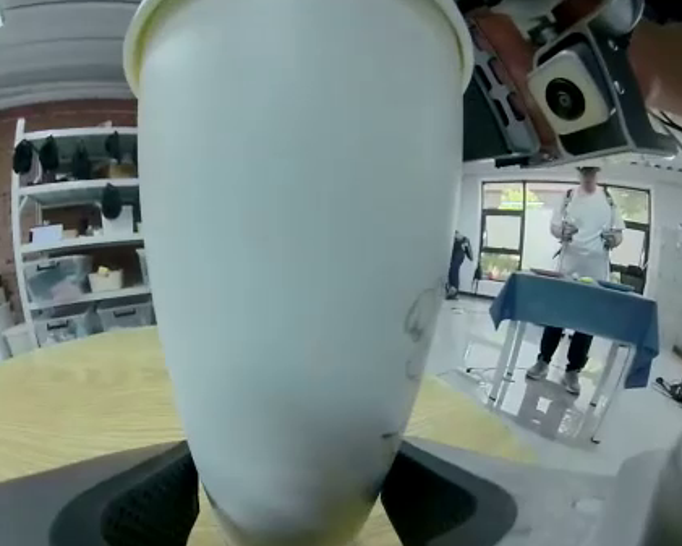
How far does pixel x=136, y=222 lie from the point of view of this shot? I need it in feet.
The camera is 5.0 ft from pixel x=136, y=222.
What's the camera's distance to pixel x=502, y=370? I need it in feet.
I'd say 5.4 ft.
Where along the depth axis is pixel x=133, y=370, counting from the camera? I need it in feet.
About 0.7 ft from the camera.
Pixel x=85, y=167 — depth? I need it in feet.
Looks like 3.9 ft.
Depth check: which is nearer the camera, pixel x=128, y=177 or pixel x=493, y=213?
That would be pixel x=128, y=177.
Where along the depth axis is pixel x=138, y=300, counting from the camera? I need it in feet.
It's roughly 5.1 ft from the lens.
What is the direct line distance between pixel x=502, y=370 and pixel x=136, y=222? I need it in feet.
Somewhere around 9.9 ft.
